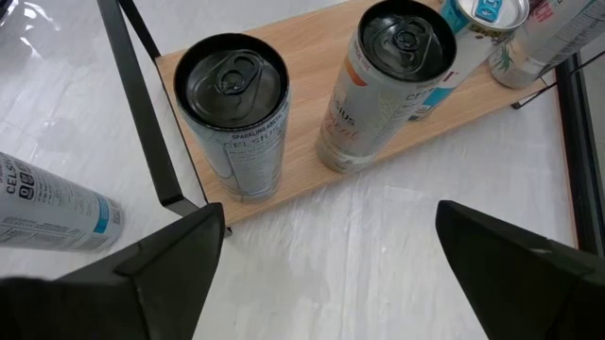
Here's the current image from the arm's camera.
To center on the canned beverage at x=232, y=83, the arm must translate left.
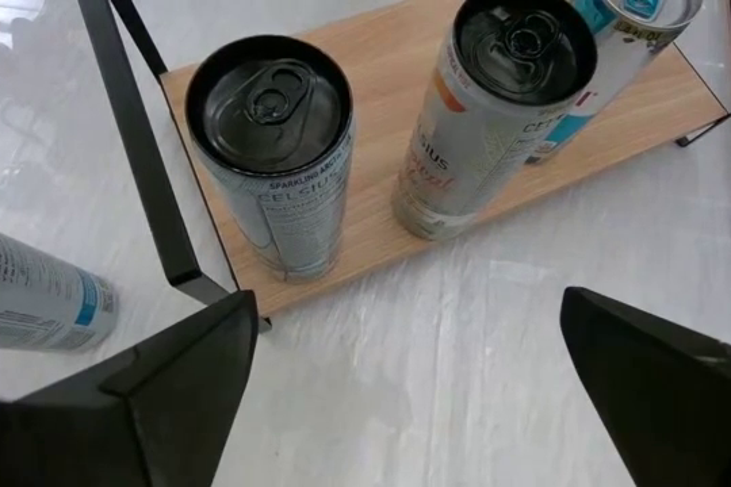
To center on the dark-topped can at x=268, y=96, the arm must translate left.
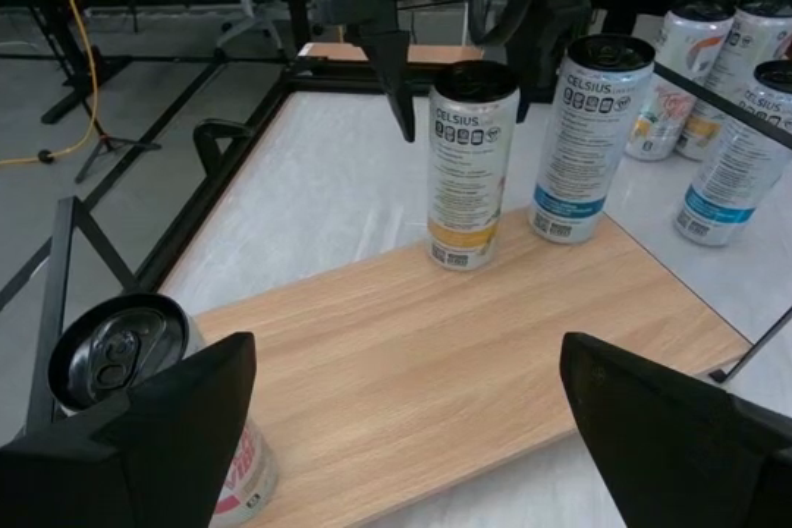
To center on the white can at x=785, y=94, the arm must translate right.
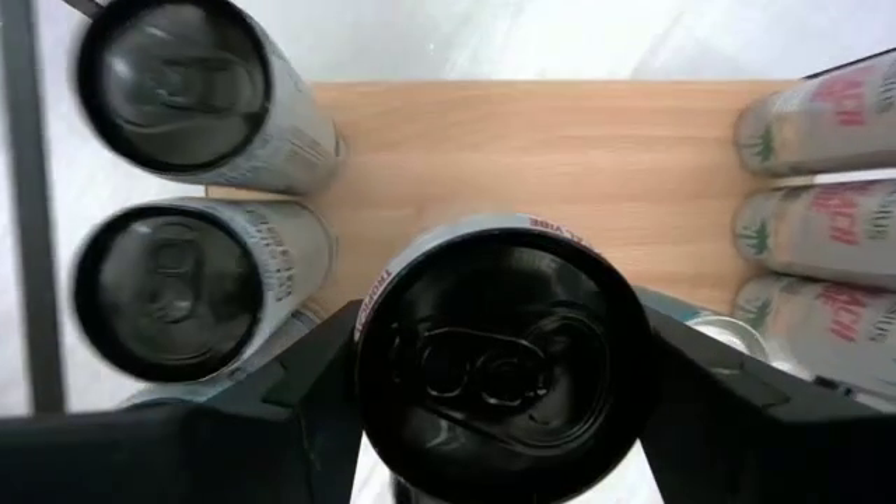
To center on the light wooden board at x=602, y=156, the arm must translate right.
